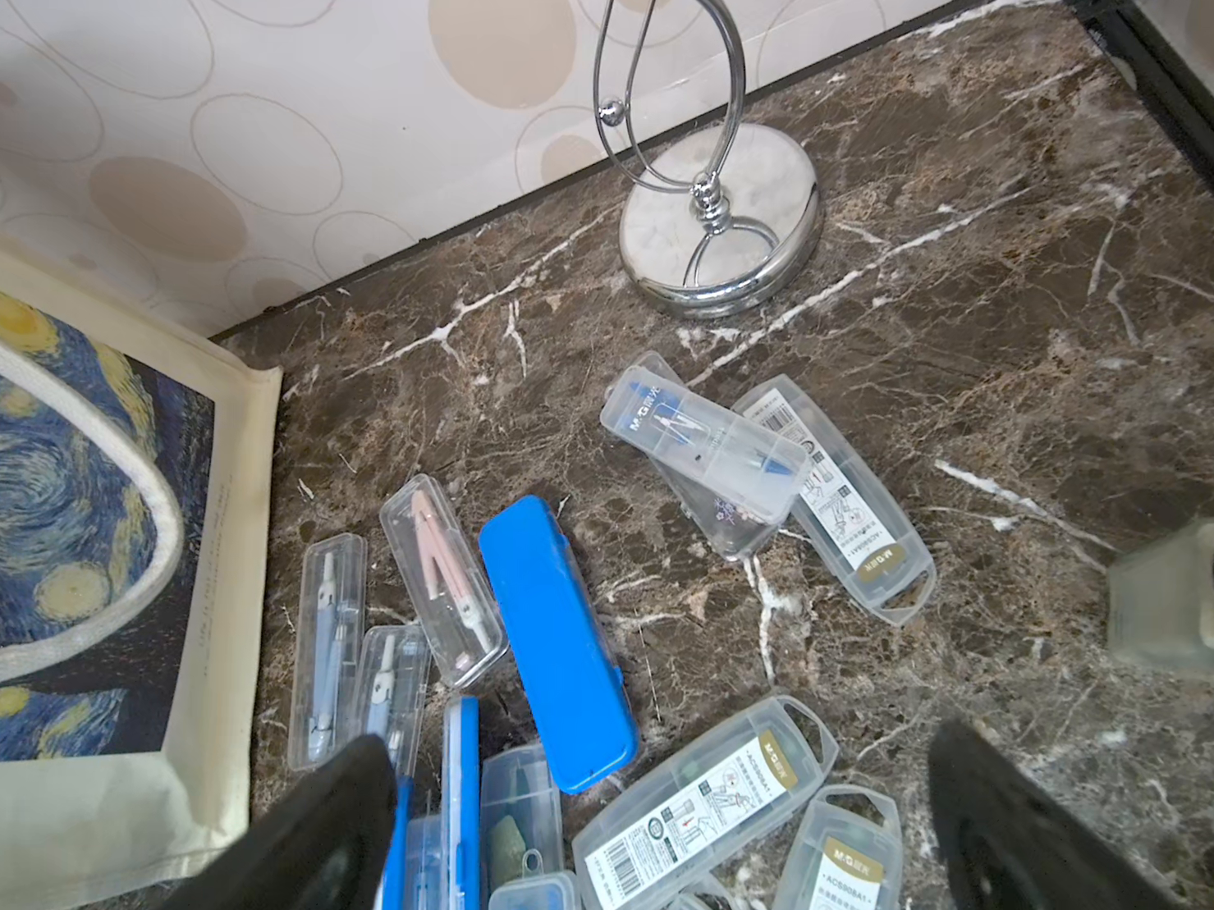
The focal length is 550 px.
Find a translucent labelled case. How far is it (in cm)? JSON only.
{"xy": [439, 565], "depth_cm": 36.5}
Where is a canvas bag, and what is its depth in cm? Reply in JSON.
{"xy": [61, 784], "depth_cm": 28.0}
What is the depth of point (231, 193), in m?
0.474
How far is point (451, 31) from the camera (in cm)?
40.0
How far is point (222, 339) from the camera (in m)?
0.583
